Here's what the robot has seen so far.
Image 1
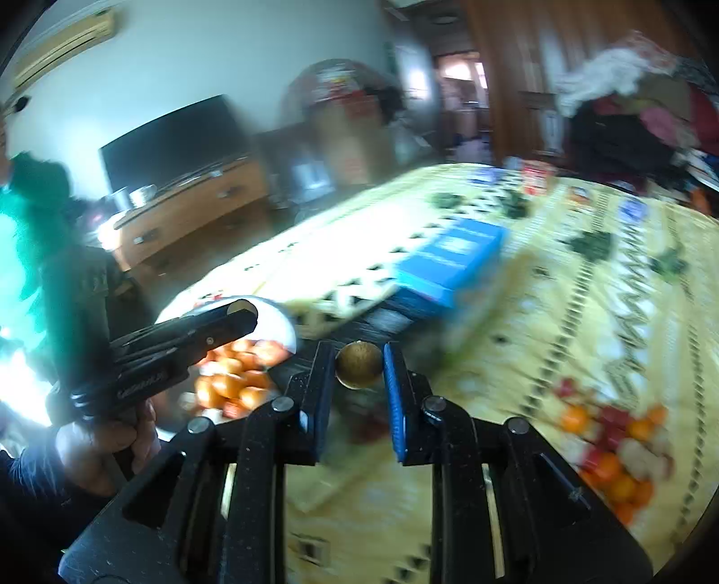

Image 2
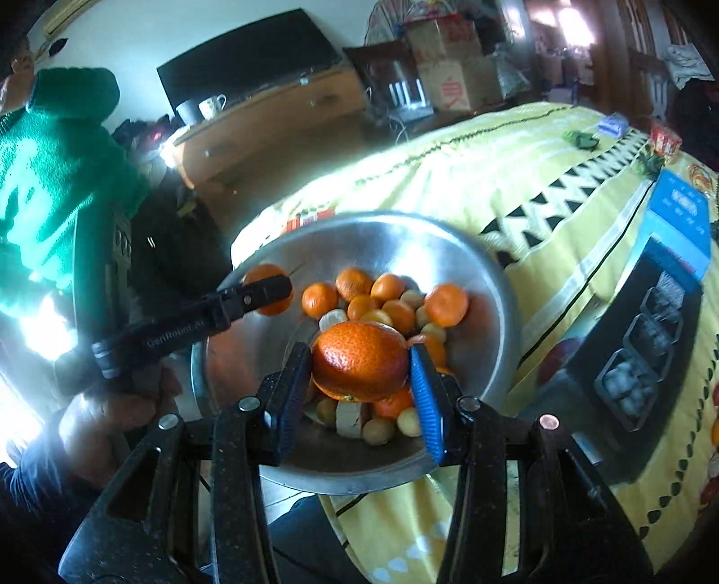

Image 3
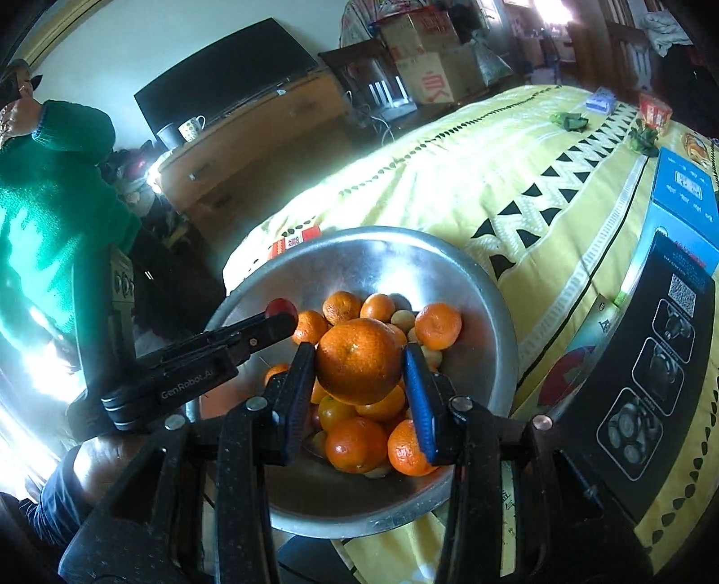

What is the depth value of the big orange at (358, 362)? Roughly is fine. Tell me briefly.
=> Around 105 millimetres.
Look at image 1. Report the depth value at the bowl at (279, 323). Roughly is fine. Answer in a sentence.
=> The camera is 407 millimetres from the bowl at (279, 323).
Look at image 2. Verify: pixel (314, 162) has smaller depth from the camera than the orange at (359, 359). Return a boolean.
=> false
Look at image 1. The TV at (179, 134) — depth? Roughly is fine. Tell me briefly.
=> Somewhere near 1162 millimetres.
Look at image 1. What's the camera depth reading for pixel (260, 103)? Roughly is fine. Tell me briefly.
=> Depth: 1496 millimetres.
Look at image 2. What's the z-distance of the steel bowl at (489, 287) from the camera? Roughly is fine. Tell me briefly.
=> Roughly 214 millimetres.
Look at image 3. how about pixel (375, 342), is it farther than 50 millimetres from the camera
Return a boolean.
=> true
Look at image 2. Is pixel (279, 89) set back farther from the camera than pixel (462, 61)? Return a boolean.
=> false
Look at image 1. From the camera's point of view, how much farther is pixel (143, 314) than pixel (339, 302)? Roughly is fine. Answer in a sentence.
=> The gap is 536 millimetres.
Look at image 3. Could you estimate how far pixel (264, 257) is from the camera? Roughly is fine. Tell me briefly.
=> Approximately 461 millimetres.
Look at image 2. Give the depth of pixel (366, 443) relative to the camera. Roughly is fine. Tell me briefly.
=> About 197 millimetres from the camera.
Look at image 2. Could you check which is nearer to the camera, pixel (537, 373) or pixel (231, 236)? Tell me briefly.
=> Should be pixel (537, 373).
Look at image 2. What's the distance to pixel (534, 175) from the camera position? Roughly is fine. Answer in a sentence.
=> It's about 426 millimetres away.
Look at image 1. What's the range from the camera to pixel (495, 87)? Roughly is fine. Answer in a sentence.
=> I'd estimate 1417 millimetres.
